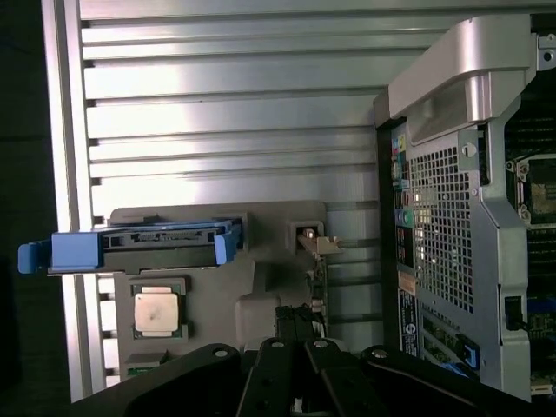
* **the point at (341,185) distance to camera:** 0.354 metres
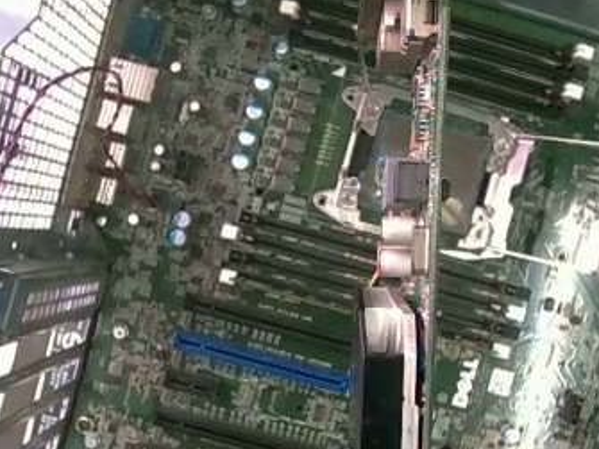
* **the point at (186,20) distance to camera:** 0.372 metres
